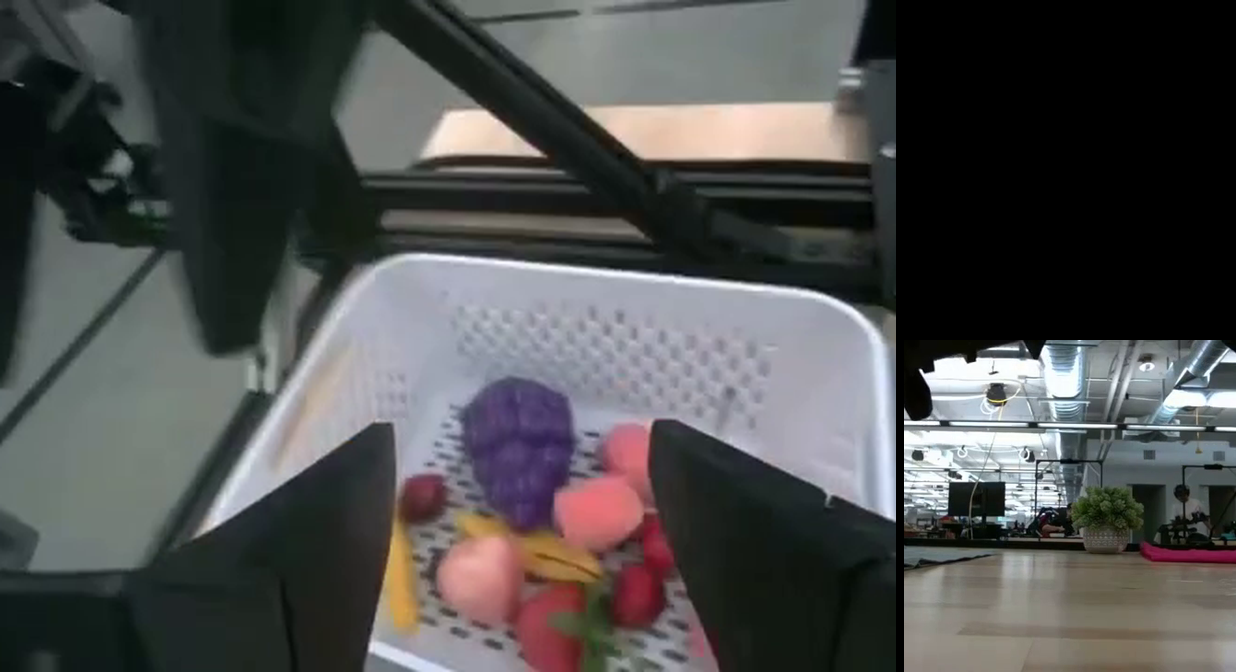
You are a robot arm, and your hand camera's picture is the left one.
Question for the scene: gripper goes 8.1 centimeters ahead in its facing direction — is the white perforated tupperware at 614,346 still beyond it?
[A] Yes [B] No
A

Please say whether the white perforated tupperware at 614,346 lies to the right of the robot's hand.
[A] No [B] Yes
B

